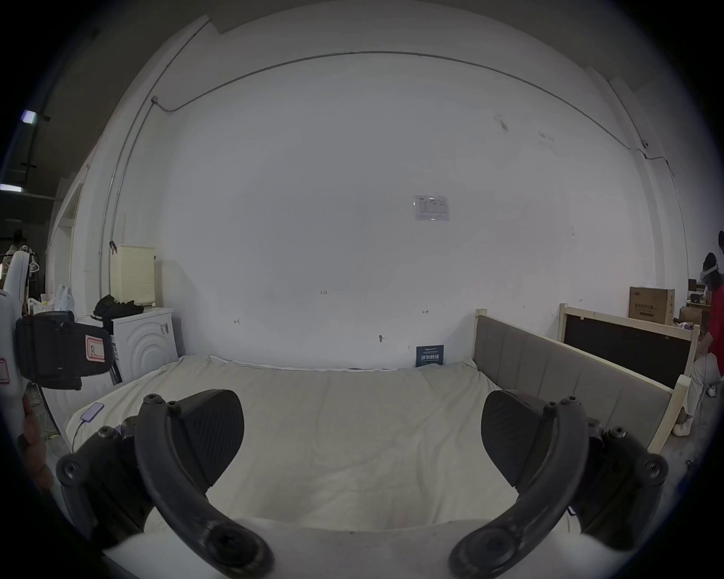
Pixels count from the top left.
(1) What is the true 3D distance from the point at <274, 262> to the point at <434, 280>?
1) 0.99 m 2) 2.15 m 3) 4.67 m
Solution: 1)
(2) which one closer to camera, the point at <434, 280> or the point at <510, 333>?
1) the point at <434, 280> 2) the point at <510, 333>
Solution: 2)
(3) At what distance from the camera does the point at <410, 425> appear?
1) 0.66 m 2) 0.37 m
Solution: 1)
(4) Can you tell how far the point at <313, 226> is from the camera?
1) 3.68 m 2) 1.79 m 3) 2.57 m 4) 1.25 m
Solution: 4)
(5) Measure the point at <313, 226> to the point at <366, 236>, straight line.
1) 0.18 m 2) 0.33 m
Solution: 2)
